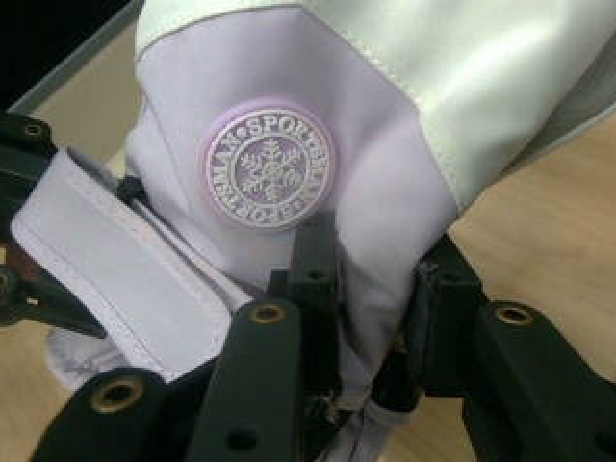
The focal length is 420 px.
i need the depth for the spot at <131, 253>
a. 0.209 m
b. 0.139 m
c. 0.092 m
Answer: c.
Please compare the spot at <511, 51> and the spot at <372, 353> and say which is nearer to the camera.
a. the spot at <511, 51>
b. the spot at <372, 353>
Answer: a.
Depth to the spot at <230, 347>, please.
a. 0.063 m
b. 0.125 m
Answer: a.
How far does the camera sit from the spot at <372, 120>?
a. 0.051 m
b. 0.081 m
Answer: b.
